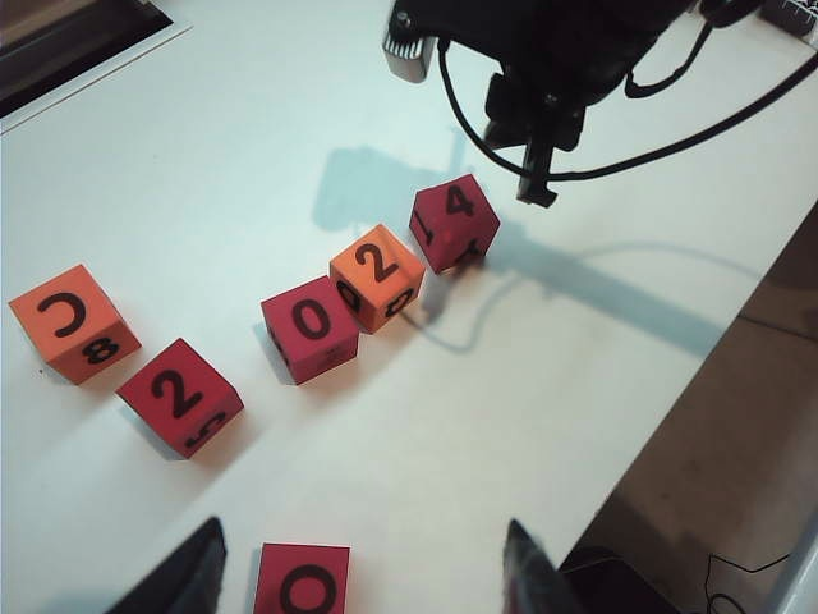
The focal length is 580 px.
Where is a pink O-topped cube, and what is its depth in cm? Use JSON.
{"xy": [304, 582], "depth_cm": 33.3}
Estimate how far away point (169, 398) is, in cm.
36.4
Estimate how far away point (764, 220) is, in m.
0.559
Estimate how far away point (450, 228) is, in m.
0.444
